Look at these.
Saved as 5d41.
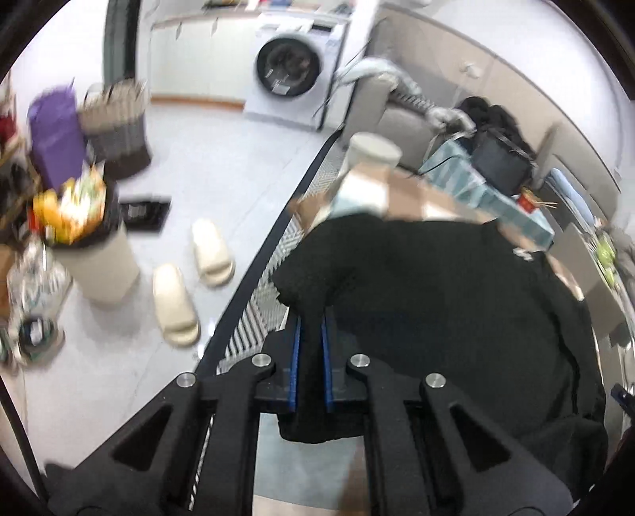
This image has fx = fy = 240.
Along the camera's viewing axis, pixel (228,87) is 172 centimetres out.
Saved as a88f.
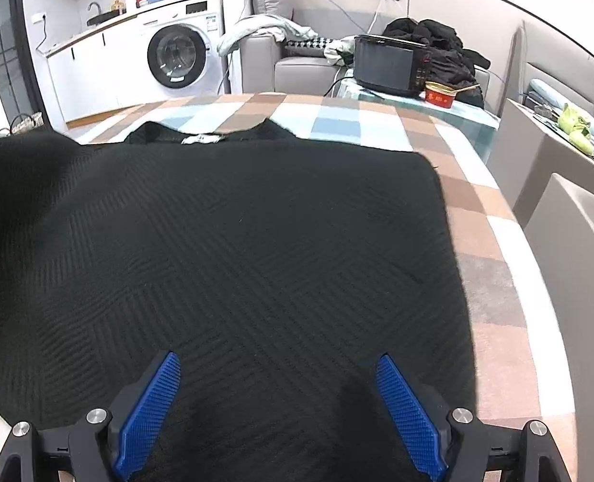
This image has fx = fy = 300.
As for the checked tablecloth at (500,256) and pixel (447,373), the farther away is the checked tablecloth at (500,256).
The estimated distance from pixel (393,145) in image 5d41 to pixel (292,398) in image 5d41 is 163 centimetres.
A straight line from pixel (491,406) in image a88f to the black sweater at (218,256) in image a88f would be 19 centimetres long.
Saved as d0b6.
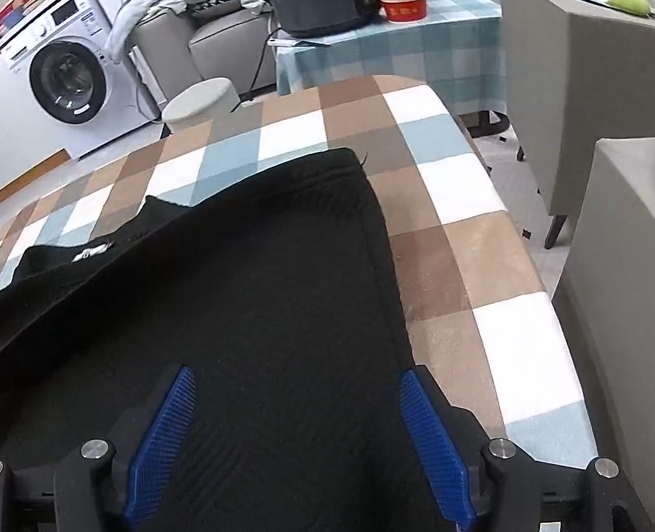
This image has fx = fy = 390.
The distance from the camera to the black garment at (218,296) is 21 centimetres.
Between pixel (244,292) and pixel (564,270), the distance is 25 centimetres.
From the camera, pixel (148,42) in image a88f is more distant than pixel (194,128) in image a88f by 129 centimetres.
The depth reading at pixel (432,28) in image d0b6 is 78 centimetres.
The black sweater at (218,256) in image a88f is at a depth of 18 centimetres.
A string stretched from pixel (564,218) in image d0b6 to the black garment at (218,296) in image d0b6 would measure 70 centimetres.
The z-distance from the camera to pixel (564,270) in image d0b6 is 27 centimetres.
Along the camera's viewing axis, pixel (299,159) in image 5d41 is 142 centimetres out.
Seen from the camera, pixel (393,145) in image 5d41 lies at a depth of 141 centimetres.
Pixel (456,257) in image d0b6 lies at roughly 23 centimetres from the camera.
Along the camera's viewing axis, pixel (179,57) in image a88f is 175 centimetres out.
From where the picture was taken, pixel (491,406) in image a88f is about 12 centimetres away.
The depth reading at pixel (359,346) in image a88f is 14 centimetres.
